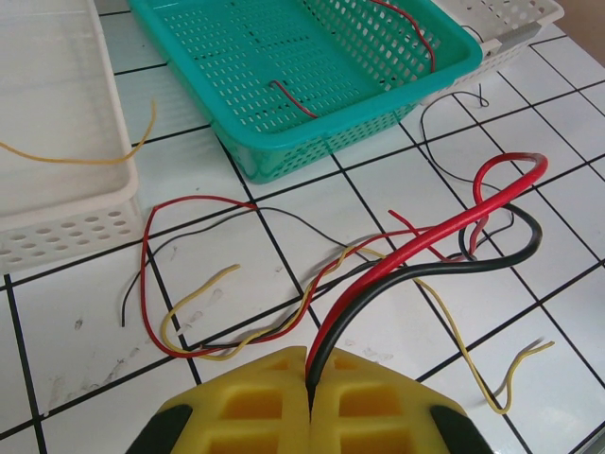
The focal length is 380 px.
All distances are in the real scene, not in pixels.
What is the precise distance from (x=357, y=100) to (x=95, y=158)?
281mm

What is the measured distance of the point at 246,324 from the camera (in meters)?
0.292

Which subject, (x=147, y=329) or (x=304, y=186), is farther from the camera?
(x=304, y=186)

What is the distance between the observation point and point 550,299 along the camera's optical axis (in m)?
0.350

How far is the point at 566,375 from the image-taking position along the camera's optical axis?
0.315 metres

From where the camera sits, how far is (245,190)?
1.150 feet

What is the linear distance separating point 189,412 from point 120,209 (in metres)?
0.221

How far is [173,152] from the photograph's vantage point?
0.357 meters

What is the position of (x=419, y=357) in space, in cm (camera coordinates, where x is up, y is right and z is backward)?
(-10.4, 9.6, -30.2)

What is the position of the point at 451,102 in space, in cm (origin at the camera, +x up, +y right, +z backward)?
(15.7, 18.7, -46.2)

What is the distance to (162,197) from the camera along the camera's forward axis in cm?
33.3

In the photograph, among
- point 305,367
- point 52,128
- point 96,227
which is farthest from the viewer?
point 52,128

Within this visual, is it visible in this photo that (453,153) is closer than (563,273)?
No

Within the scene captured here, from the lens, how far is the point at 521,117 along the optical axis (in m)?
0.472

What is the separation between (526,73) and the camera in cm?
52.1

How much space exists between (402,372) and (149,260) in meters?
0.221

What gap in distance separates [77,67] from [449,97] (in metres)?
0.426

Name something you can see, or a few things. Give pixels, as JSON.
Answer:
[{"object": "red cable", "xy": [416, 244]}, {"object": "red wire", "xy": [291, 98]}, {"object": "orange wire", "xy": [76, 159]}, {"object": "yellow cable", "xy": [198, 292]}, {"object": "black cable", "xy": [444, 268]}]
